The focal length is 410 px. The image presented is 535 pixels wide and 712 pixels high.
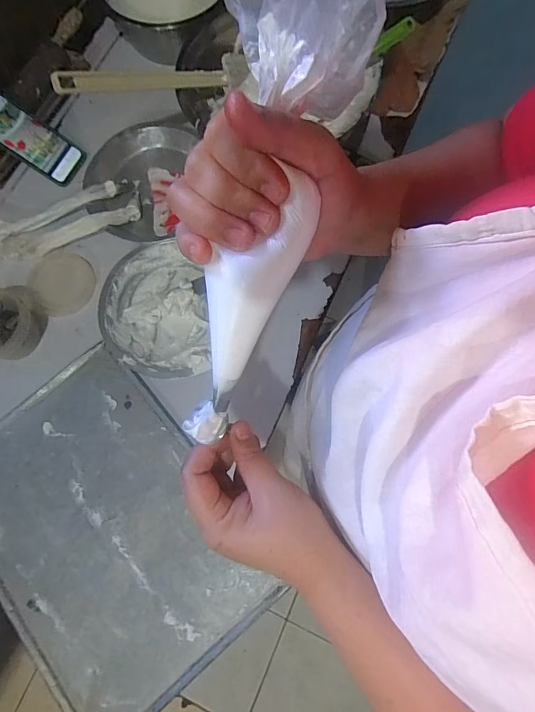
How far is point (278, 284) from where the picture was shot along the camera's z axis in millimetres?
233

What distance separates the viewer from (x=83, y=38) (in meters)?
0.78

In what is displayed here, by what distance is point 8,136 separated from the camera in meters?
0.68

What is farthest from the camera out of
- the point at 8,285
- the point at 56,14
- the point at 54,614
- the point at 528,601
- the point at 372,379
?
the point at 56,14

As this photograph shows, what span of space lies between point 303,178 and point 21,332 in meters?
0.57

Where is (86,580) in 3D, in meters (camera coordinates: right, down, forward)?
(-0.255, 0.316, 0.568)

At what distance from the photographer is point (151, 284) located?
67.5cm

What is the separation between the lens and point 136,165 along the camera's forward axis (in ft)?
2.48

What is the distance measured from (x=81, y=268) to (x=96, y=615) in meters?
0.53

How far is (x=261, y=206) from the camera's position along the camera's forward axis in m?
0.21

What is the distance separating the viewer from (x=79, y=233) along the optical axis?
677 millimetres

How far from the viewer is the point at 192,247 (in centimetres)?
23.1

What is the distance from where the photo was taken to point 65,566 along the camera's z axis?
572 mm

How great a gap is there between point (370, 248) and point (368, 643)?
0.27 metres

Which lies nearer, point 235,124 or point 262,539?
point 235,124

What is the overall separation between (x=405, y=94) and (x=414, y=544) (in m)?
0.84

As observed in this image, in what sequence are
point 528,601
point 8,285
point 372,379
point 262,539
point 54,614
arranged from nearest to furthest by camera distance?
point 528,601
point 372,379
point 262,539
point 54,614
point 8,285

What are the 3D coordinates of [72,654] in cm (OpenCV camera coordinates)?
(-26.1, 40.0, 54.1)

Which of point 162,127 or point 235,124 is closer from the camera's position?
point 235,124

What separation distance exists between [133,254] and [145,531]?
1.406 ft

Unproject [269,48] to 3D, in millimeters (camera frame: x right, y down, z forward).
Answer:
(1, -154, 201)

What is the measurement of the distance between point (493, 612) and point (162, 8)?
3.178 feet

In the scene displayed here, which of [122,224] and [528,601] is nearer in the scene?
[528,601]
